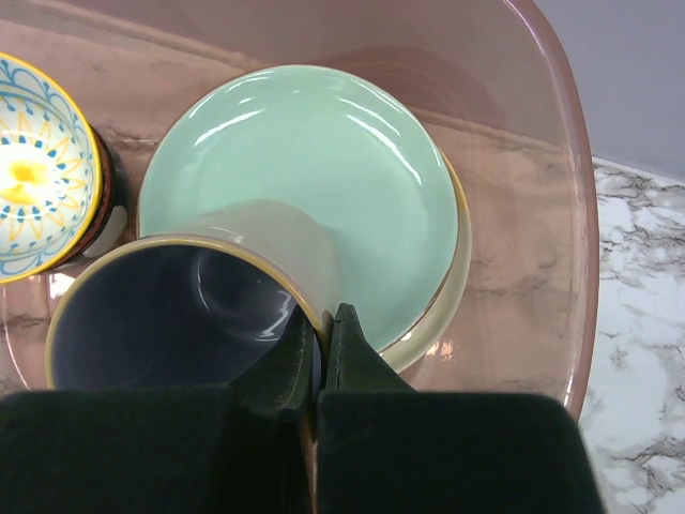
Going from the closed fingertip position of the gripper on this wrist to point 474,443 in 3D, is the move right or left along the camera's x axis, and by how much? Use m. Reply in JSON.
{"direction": "right", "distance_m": 0.016}

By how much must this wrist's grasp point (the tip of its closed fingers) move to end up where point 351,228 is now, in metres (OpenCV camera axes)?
(0.010, -0.039, 0.123)

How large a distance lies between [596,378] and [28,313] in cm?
45.8

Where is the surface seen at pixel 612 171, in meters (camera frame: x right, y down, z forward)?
(0.234, -0.077, 0.365)

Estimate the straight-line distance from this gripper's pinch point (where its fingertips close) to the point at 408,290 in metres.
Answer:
0.121

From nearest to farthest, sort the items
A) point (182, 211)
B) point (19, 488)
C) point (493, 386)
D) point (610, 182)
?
point (19, 488) < point (182, 211) < point (493, 386) < point (610, 182)

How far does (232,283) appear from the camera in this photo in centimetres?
18.5

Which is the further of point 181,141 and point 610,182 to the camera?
point 610,182

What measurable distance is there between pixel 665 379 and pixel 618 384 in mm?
42

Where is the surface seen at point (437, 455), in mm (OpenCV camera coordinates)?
(7, 14, 31)

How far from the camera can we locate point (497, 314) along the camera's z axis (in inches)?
13.55

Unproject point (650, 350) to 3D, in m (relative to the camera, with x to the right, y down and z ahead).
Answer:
(0.256, 0.077, 0.349)

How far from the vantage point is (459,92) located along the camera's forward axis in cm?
31.5

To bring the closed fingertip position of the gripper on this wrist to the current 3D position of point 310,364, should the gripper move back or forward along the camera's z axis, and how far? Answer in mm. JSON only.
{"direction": "back", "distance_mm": 57}

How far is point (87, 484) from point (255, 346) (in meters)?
0.162

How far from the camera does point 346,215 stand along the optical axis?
272mm

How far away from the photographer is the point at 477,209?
0.353 meters

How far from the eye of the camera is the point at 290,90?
274mm

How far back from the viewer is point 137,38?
1.155 ft

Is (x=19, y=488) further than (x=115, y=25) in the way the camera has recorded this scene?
No

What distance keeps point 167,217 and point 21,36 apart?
239mm

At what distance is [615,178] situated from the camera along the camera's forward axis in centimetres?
36.4

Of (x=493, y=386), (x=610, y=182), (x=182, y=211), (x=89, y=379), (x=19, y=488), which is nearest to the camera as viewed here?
(x=19, y=488)

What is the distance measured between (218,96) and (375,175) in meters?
0.113

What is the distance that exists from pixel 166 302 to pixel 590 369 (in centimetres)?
33.5

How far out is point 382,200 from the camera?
27.0 cm

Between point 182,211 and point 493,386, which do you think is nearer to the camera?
point 182,211
